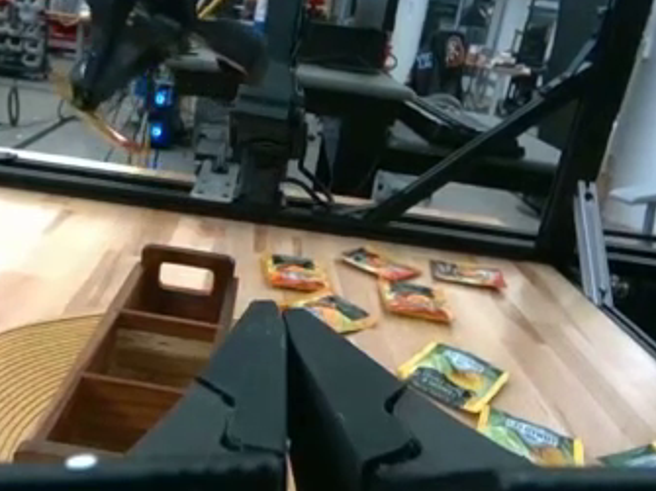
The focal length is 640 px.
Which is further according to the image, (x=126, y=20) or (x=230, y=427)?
(x=126, y=20)

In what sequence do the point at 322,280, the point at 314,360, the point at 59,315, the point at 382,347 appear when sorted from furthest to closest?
the point at 322,280, the point at 382,347, the point at 59,315, the point at 314,360

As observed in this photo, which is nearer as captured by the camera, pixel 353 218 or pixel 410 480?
pixel 410 480

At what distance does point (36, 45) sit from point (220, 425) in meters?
5.16

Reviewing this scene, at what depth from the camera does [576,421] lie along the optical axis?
1.963ft

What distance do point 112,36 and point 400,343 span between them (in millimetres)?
423

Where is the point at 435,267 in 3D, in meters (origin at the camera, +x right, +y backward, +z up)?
(0.143, -0.902, -0.029)

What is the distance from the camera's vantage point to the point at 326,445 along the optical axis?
7.8 centimetres

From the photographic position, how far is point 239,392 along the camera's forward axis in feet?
0.24

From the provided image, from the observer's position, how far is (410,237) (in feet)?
3.29

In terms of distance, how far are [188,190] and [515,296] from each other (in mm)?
482

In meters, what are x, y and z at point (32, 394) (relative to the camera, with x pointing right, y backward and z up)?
(-0.214, -0.437, -0.109)

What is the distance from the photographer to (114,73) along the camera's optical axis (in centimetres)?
42.0

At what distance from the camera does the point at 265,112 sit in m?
0.77

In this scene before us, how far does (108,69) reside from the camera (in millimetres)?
416

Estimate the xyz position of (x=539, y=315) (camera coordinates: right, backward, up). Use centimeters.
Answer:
(24.6, -80.1, -8.3)

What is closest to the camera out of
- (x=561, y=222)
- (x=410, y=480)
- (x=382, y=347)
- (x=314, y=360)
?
(x=410, y=480)

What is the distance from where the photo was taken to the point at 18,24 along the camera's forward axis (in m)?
4.39

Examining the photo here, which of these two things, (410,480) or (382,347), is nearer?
(410,480)

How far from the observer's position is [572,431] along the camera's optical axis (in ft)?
1.91

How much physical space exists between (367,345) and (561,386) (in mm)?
186

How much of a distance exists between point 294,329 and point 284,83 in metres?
0.69

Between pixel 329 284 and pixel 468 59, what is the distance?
425.2 cm
